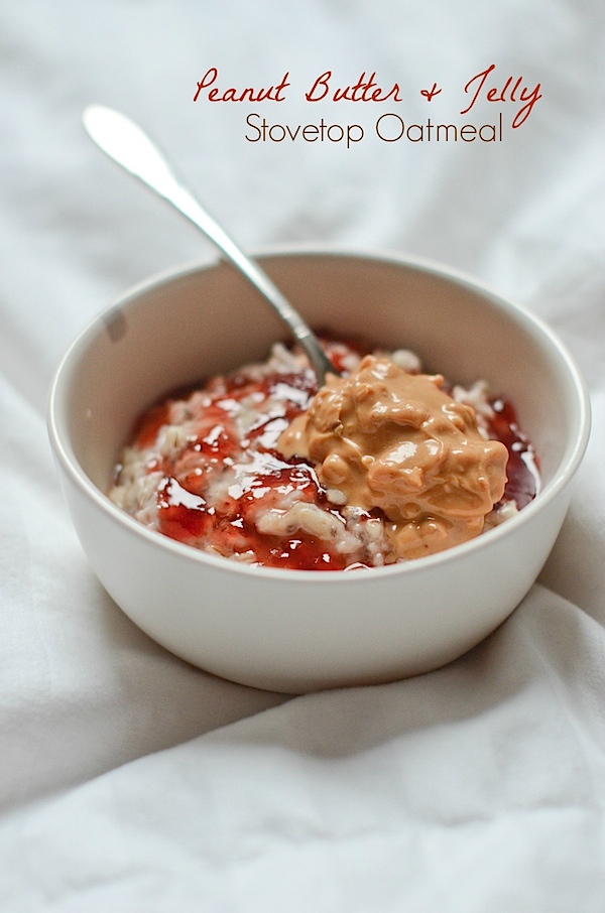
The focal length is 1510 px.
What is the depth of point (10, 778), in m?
0.368
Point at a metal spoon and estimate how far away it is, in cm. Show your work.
Pixel: (186, 204)
Edge pixels: (91, 105), (337, 373)
Apparent size = sqrt((337 - 91)^2 + (373 - 105)^2) = 364 px
Real size ≈ 11.1 cm
Depth = focal length * real size / apparent size = 1510 * 11.1 / 364 = 46.0 cm
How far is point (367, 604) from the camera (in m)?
0.352
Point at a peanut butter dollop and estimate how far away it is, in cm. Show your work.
Pixel: (402, 453)
Edge pixels: (316, 395), (487, 512)
Apparent size = sqrt((487 - 316)^2 + (512 - 395)^2) = 207 px
Real size ≈ 5.3 cm
Depth = focal length * real size / apparent size = 1510 * 5.3 / 207 = 38.7 cm
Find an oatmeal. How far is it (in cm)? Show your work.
Pixel: (327, 462)
Edge pixels: (115, 471), (532, 455)
Apparent size = sqrt((532 - 115)^2 + (471 - 455)^2) = 417 px
Real size ≈ 10.8 cm
Depth = focal length * real size / apparent size = 1510 * 10.8 / 417 = 39.1 cm
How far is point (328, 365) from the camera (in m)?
0.443
